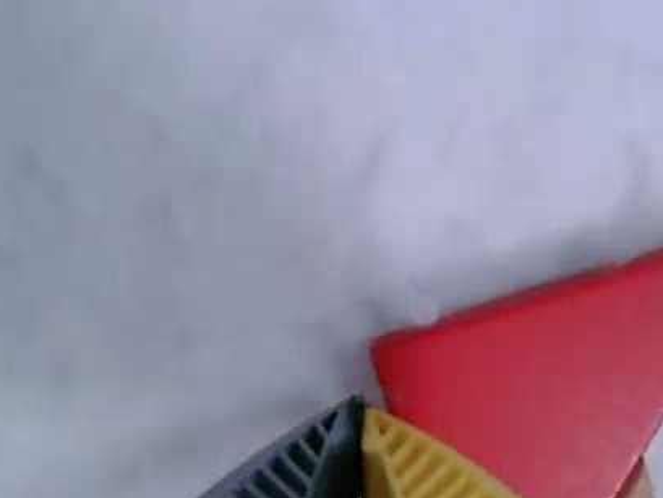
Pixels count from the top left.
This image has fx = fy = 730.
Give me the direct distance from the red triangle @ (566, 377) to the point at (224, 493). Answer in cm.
5.5 centimetres

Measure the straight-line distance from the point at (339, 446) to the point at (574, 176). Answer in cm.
5.8 centimetres

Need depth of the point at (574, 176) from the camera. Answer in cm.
12.0 centimetres

